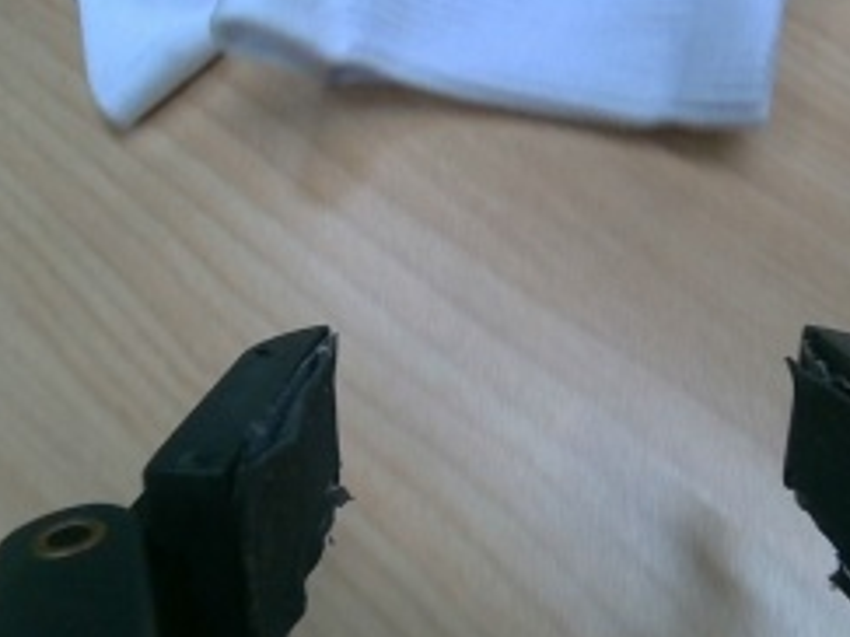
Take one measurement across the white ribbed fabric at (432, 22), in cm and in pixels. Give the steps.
Physical size ≈ 17.7 cm
Opposite edges: (82, 22), (781, 22)
Size in the image = 781 - 82 = 699 px
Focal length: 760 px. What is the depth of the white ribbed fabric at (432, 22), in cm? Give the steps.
Depth = focal length × physical size / size in the image = 760 × 17.7 / 699 = 19.2 cm
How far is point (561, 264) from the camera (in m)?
0.167
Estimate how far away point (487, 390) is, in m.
0.156
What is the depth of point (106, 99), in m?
0.191
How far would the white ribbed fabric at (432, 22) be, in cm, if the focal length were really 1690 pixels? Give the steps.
Depth = focal length × physical size / size in the image = 1690 × 17.7 / 699 = 42.8 cm
